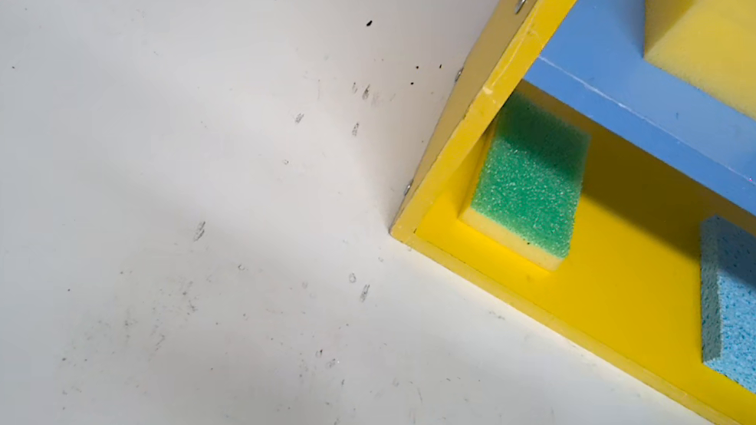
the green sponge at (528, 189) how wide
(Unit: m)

Approx. 0.07 m

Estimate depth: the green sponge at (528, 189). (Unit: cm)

Approx. 33 cm

